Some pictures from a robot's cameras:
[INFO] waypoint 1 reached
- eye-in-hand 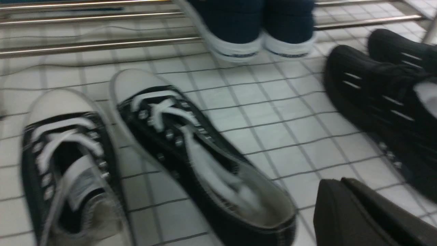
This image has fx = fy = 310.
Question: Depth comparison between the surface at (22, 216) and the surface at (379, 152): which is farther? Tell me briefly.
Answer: I think the surface at (379, 152).

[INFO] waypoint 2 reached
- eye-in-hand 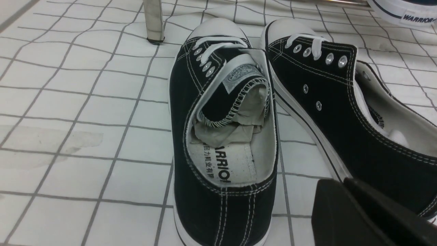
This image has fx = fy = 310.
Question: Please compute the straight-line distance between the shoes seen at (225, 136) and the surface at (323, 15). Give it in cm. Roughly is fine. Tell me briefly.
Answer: About 35 centimetres, straight-line.

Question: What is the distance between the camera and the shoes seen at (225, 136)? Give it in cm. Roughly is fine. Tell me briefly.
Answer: Looks like 27 centimetres.

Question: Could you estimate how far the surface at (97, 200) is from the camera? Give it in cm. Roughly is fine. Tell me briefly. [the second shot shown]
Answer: About 23 centimetres.

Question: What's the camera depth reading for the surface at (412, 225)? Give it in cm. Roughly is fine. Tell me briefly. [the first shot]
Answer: Its depth is about 8 centimetres.

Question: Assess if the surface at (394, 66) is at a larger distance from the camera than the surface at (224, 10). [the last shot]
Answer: Nope

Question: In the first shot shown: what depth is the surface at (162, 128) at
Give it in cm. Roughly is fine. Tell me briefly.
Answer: Roughly 29 centimetres.

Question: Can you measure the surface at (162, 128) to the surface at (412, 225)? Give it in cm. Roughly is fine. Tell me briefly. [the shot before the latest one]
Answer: I get 23 centimetres.

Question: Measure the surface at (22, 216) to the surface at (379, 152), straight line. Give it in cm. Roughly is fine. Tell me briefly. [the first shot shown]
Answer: Straight line: 40 centimetres.

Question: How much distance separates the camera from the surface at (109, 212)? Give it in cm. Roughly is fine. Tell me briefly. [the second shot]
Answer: Approximately 22 centimetres.

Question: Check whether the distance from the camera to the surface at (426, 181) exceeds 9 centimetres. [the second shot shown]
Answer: Yep

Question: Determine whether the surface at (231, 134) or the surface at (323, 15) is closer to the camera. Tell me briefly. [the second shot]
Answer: Looks like the surface at (231, 134).

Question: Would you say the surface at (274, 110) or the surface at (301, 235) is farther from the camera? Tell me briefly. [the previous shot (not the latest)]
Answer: The surface at (274, 110) is farther.

